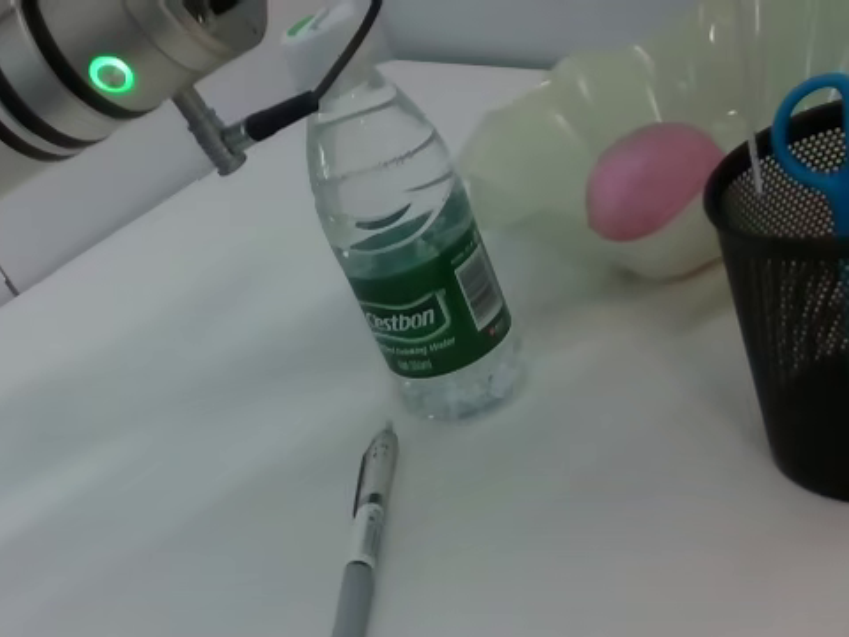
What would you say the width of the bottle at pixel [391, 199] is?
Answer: 5.6 centimeters
